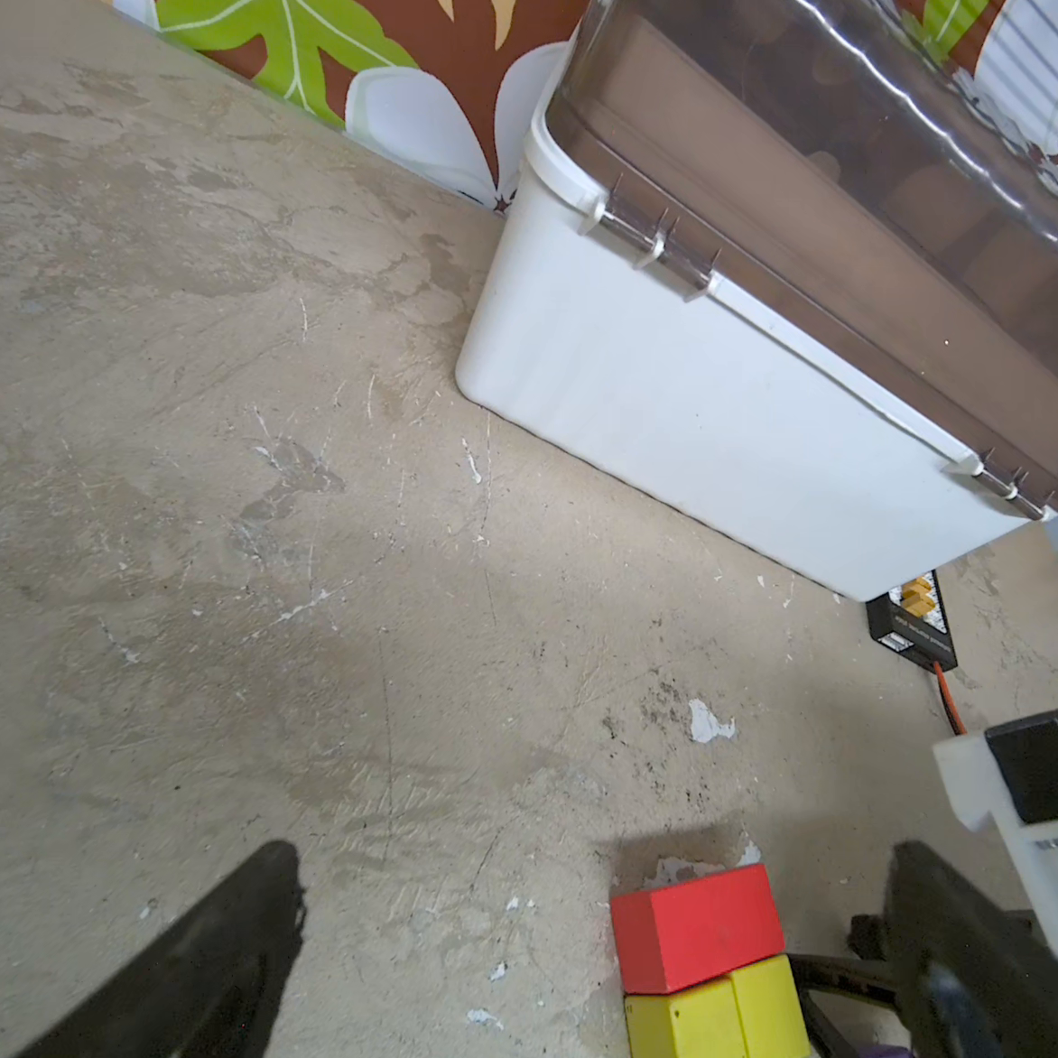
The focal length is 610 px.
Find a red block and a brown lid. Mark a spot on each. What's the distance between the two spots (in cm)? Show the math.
Red block: at (702, 927), depth ≈ 22.6 cm
Brown lid: at (769, 118), depth ≈ 21.6 cm
Difference across the image ≈ 27.6 cm
Depth difference = 22.6 - 21.6 = 1.0 cm
Straight-line distance = √(difference across the image² + depth difference²) = √(27.6² + 1.0²) = 27.6 cm
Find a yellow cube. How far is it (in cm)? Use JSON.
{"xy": [684, 1028], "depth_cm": 20.6}
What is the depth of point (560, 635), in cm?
29.1
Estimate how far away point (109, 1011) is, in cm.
6.2
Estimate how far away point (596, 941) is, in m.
0.23
